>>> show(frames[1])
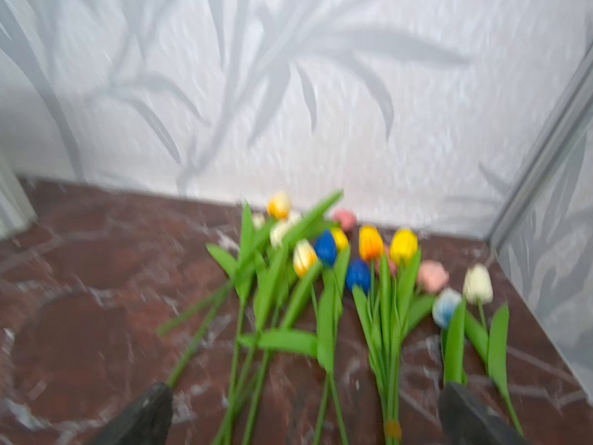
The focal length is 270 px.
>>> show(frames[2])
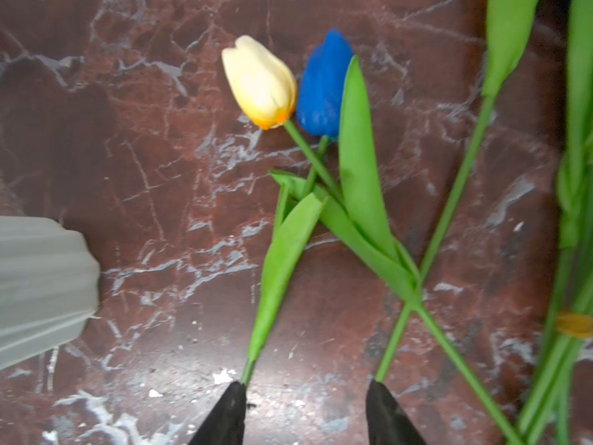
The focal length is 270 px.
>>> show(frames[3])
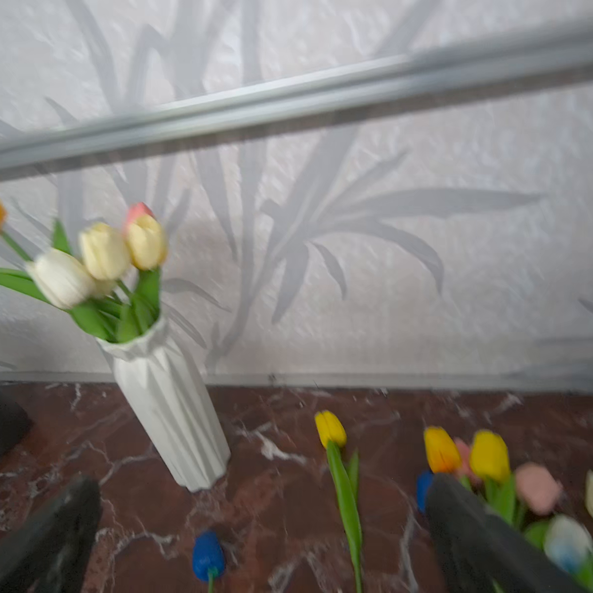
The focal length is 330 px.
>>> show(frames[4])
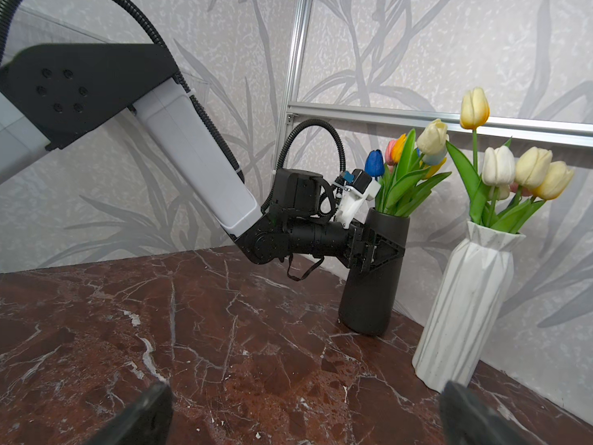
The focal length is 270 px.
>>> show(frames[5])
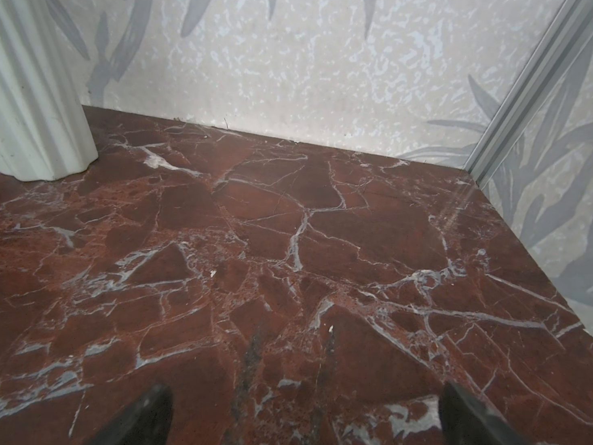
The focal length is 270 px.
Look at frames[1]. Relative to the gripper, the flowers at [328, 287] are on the right.
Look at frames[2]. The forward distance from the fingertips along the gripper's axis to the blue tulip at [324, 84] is 9 cm.
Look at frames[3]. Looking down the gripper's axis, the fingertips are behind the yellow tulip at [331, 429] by 26 cm.
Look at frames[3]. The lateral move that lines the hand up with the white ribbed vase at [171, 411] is 9 cm to the left.
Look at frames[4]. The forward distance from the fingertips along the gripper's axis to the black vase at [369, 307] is 33 cm.
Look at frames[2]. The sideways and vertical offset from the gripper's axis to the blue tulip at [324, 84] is 1 cm to the right and 9 cm up.
